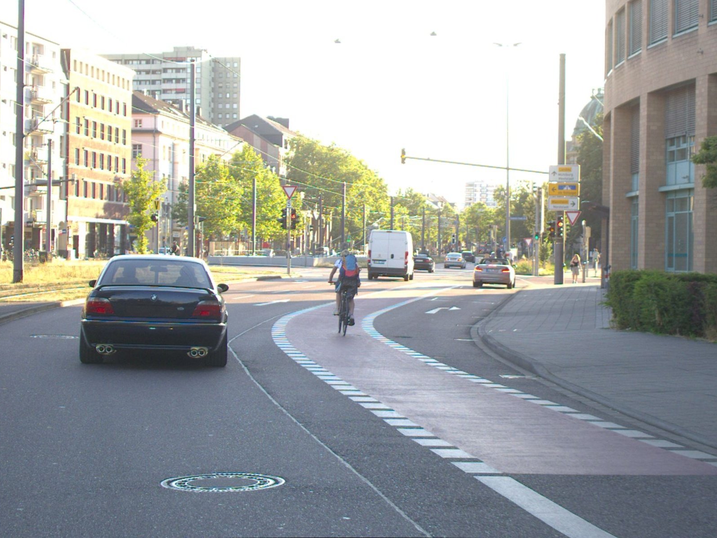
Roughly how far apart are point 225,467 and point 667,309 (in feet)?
57.5

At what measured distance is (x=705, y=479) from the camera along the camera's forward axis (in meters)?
10.2

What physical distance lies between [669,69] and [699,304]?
2629cm

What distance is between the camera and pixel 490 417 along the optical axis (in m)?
13.8

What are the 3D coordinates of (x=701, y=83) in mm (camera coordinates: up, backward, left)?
(5908, -49283, -10994)

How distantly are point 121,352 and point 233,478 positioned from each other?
8.61 meters

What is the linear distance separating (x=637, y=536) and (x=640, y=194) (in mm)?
50074

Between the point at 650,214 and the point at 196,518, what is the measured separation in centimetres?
4929

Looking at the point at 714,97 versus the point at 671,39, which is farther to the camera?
the point at 671,39

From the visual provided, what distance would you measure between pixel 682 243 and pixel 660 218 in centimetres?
110

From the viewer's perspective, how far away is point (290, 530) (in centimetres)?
805

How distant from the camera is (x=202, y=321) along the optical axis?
59.3 feet

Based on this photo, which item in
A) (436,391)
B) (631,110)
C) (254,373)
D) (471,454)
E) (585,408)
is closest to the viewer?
(471,454)

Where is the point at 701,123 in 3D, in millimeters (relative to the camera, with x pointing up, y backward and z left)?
(4625, -49304, -10998)

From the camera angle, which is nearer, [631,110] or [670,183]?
[670,183]

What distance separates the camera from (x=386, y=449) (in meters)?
11.2

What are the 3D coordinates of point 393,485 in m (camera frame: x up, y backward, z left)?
(-1.34, -9.53, -0.22)

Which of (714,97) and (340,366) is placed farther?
(714,97)

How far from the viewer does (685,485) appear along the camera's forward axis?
32.8 ft

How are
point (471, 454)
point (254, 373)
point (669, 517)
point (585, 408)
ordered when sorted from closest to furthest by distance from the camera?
point (669, 517)
point (471, 454)
point (585, 408)
point (254, 373)

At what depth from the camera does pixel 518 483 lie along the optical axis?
9813 mm

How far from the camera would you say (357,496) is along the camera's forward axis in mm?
9079

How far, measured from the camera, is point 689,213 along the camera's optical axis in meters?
50.7
